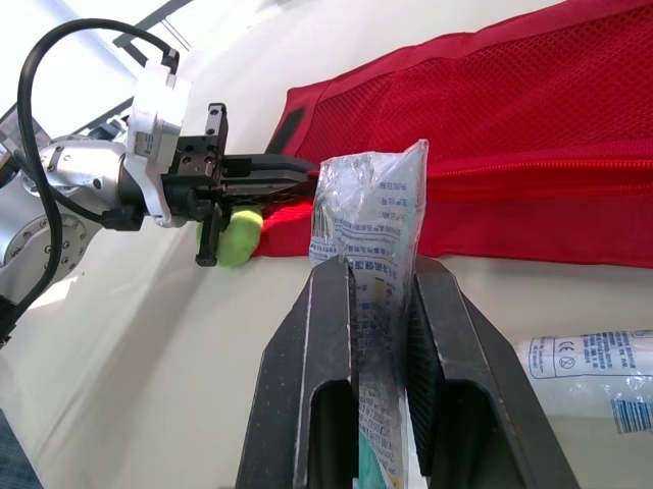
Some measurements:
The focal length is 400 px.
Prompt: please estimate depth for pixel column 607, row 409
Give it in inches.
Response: 4.8 in

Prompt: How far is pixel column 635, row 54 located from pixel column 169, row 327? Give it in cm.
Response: 31.1 cm

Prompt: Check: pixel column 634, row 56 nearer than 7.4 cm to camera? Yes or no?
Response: no

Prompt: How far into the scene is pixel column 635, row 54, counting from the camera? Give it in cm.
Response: 17.3 cm

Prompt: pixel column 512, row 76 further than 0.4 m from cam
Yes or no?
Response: no

